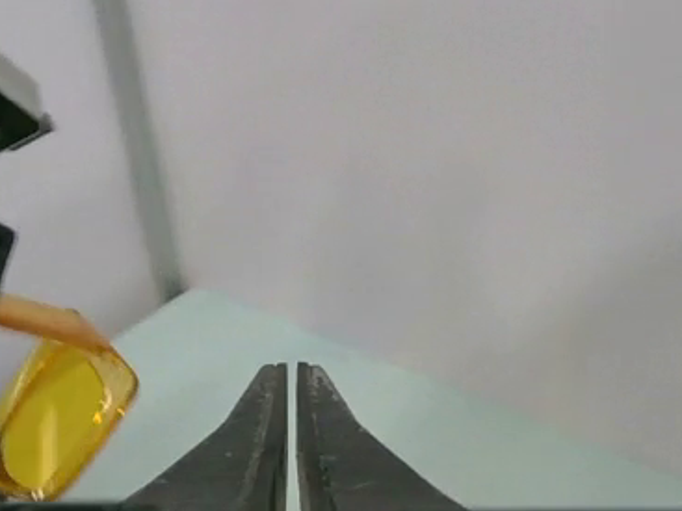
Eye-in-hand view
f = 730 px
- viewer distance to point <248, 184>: 35.2in
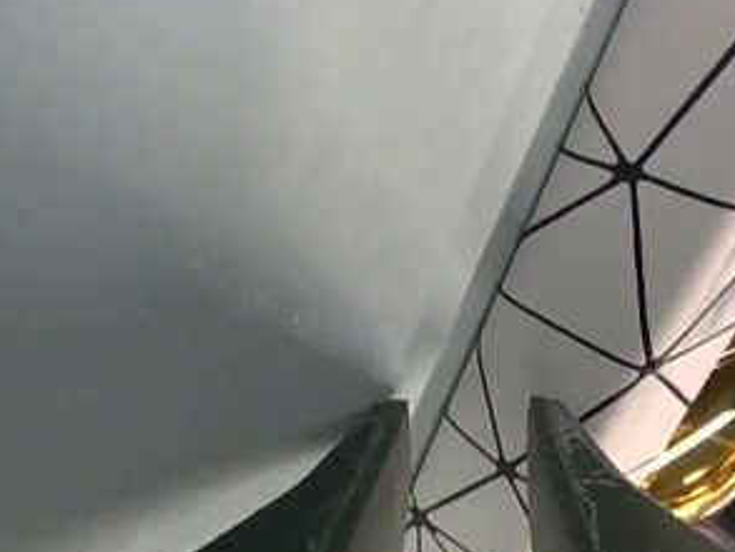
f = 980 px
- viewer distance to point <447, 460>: 6.6in
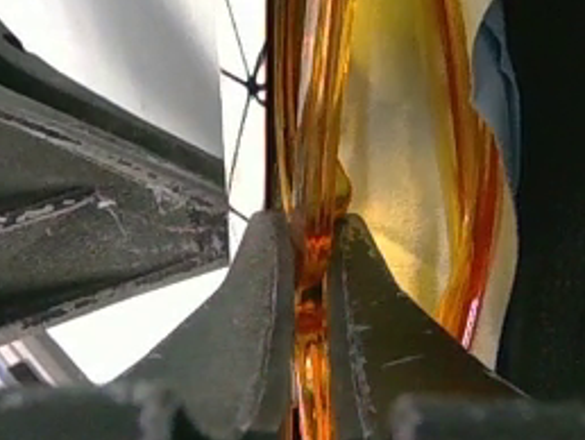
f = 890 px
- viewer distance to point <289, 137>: 5.4in
